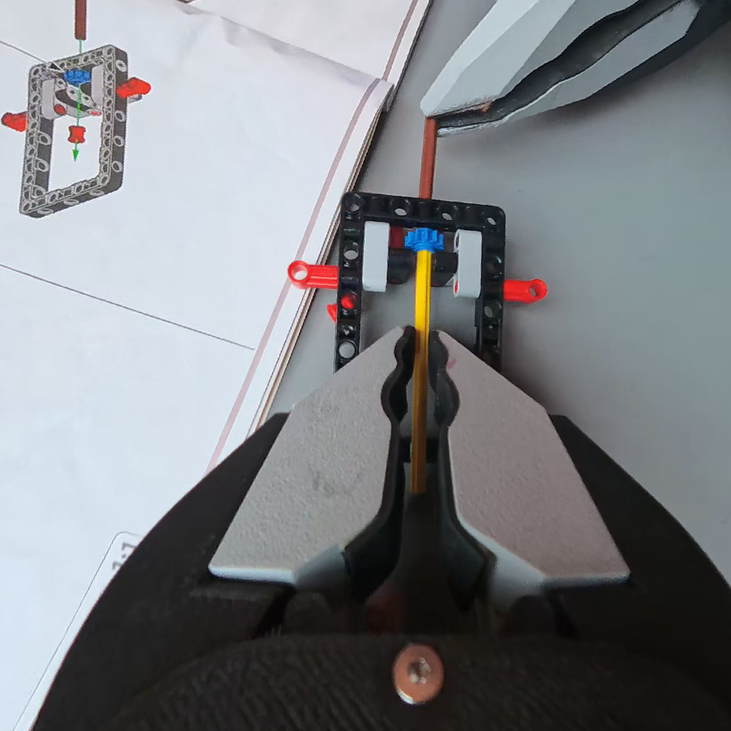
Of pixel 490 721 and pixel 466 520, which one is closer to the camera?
pixel 490 721

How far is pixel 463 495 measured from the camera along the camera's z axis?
74 millimetres

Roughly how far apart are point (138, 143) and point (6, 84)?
0.047 meters

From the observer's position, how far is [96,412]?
14.7 centimetres

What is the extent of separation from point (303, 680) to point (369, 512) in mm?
27

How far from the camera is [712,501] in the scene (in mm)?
143

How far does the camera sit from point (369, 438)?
3.49 inches

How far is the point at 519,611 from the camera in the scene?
0.056 meters

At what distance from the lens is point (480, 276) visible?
147mm

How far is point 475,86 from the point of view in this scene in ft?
0.454

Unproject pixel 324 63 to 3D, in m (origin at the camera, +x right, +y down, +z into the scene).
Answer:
(-0.015, -0.122, 0.180)

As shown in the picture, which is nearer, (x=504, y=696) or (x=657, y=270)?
(x=504, y=696)

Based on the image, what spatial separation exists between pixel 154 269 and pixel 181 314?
0.75 inches

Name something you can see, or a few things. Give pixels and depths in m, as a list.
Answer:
- yellow axle (423,289): 0.144 m
- brown axle (427,161): 0.154 m
- blue gear (423,239): 0.144 m
- grey table (659,277): 0.169 m
- open instruction booklet (160,250): 0.162 m

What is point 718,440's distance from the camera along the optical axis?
15.0 cm

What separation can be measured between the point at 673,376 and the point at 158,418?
0.189 meters

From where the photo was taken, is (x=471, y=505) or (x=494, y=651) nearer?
(x=494, y=651)

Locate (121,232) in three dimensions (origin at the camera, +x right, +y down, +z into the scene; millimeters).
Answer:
(-82, -46, 163)
